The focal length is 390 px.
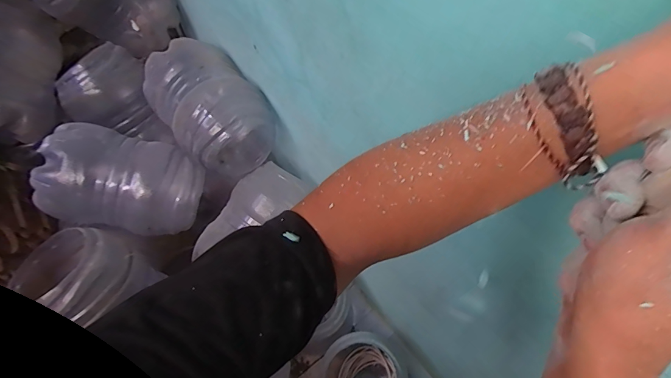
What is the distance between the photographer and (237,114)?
0.954m

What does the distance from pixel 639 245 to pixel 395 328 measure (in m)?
1.178

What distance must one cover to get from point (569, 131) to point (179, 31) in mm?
1287

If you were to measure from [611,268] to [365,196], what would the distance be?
135 mm

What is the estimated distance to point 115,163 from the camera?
0.974 m

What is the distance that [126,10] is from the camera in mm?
1103

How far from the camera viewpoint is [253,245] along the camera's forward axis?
10.72 inches

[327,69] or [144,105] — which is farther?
[144,105]

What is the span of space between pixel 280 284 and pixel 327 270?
1.33 inches

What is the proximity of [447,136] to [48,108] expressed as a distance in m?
1.312

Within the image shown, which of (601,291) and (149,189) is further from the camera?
(149,189)

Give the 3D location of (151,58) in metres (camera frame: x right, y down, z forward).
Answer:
(-0.462, -0.327, 0.966)

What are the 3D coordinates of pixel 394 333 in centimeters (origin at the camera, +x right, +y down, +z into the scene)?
(19.7, 47.7, 127.7)

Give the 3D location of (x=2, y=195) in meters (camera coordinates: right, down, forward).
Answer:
(-0.921, 0.018, 1.067)

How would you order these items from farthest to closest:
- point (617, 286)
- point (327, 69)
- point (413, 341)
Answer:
point (413, 341) > point (327, 69) > point (617, 286)

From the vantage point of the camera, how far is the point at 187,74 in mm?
932

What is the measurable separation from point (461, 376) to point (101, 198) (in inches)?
43.98

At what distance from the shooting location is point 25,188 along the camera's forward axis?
113.1 cm

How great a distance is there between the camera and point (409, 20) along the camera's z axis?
0.446m

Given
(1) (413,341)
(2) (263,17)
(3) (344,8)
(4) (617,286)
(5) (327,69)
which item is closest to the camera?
(4) (617,286)

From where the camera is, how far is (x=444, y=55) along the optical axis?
44.3 centimetres

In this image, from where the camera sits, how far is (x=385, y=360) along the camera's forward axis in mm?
1284

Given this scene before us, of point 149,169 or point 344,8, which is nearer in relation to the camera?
point 344,8
